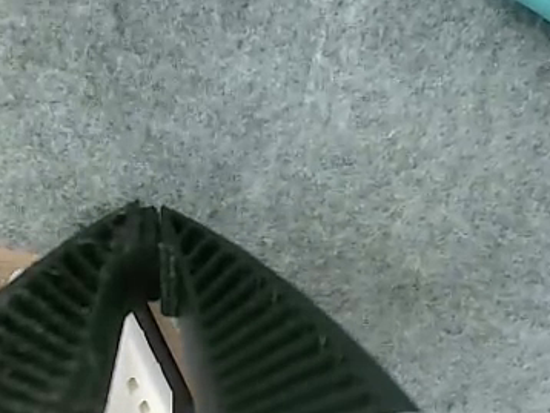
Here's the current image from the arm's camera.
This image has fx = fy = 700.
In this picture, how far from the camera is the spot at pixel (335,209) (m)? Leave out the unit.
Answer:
0.238
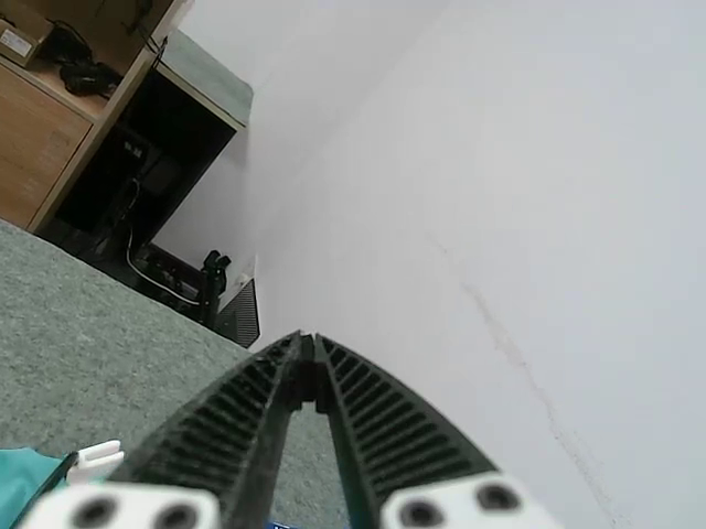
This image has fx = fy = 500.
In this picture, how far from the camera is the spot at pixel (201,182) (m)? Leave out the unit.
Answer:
1.851
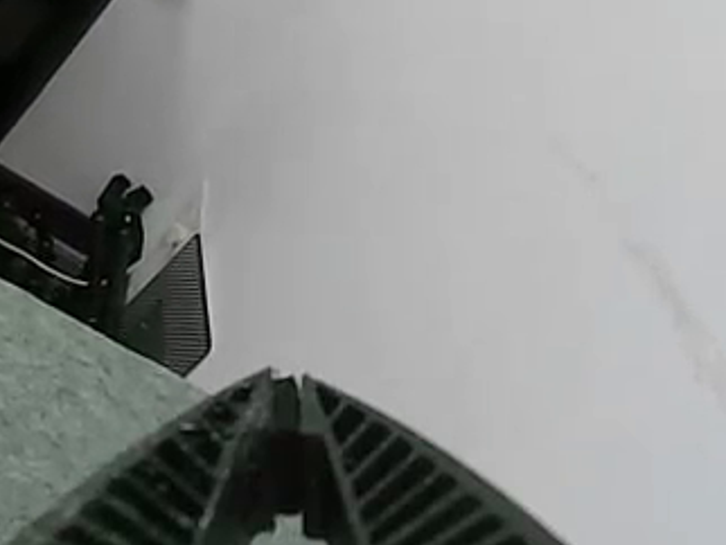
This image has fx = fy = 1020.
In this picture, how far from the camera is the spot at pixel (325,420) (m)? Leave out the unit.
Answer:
0.126
